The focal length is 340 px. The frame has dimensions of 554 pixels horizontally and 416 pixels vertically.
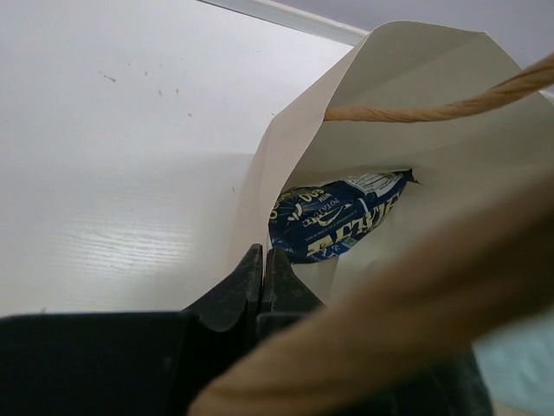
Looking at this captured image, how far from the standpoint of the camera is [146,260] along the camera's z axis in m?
0.36

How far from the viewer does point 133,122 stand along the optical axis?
385mm

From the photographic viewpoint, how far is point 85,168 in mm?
361

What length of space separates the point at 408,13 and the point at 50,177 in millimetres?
503

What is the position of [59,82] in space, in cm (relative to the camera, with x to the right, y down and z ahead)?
(-24.1, -14.2, 36.7)

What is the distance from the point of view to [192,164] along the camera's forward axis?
0.40 meters

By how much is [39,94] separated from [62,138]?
0.173 feet

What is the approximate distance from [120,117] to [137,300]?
20.4 cm

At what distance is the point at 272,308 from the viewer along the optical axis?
0.08 m

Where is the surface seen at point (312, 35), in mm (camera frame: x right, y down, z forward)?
(47, -253, 480)

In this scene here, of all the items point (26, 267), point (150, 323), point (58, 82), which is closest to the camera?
point (150, 323)

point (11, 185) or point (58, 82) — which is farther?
point (58, 82)

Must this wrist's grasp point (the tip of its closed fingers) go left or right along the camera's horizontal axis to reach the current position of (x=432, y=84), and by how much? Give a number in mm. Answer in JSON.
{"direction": "right", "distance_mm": 95}

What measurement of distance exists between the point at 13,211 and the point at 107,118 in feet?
0.44

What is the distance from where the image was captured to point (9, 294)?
1.056 ft

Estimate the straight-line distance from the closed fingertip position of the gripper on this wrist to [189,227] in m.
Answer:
0.26

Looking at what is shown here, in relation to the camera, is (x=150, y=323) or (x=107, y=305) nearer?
(x=150, y=323)

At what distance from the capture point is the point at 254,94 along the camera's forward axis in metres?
0.44

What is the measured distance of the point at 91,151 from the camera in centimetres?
36.6

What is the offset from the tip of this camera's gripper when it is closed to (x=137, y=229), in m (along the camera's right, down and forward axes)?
(-0.149, 0.002, 0.218)

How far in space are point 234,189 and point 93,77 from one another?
0.663ft

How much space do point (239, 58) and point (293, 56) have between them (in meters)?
0.08

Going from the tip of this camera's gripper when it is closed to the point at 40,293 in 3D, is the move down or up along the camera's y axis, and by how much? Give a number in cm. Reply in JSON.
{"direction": "down", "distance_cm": 6.3}

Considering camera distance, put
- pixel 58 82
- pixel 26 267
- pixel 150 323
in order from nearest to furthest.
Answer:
pixel 150 323 → pixel 26 267 → pixel 58 82

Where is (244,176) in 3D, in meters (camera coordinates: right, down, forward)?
(-0.043, -0.045, 0.415)

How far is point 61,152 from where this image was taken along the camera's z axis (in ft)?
1.17

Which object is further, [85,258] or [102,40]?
[102,40]
